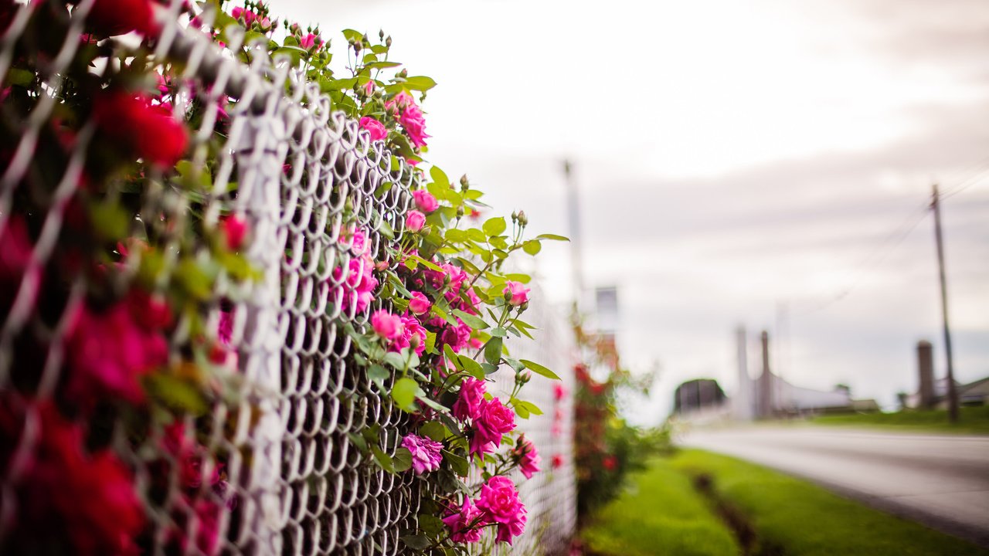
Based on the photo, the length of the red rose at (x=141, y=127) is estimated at 71mm.
